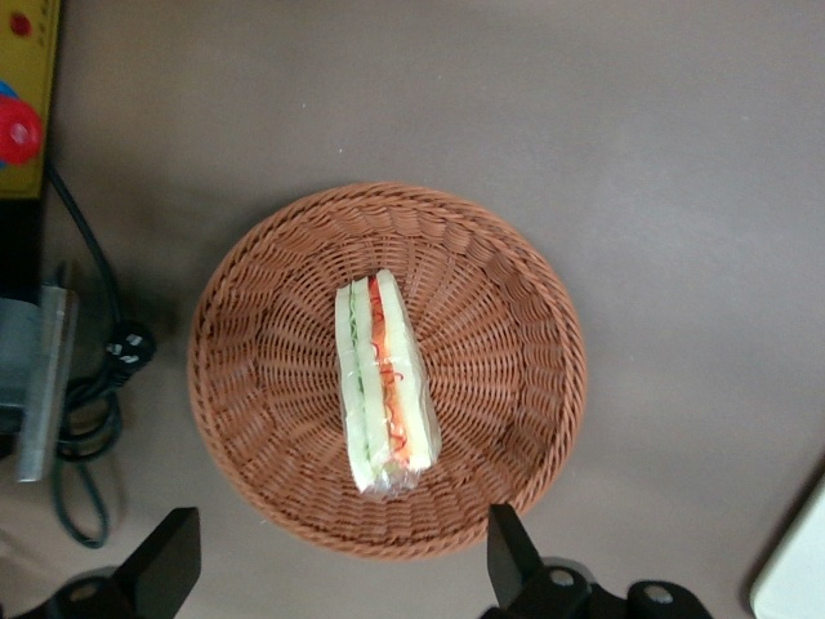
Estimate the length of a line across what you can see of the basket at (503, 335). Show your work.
Real size ≈ 28.7 cm
Edge pixels: (228, 474), (546, 264)
Size in the image = sqrt((546 - 228)^2 + (474 - 264)^2) = 381 px
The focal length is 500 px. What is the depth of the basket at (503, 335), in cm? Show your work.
Distance from the camera = focal length * real size / size in the image = 500 * 28.7 / 381 = 37.7 cm
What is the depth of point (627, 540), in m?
0.448
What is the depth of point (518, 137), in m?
0.376
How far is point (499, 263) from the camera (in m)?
0.366
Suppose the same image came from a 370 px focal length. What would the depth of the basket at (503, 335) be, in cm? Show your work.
Distance from the camera = focal length * real size / size in the image = 370 * 28.7 / 381 = 27.9 cm
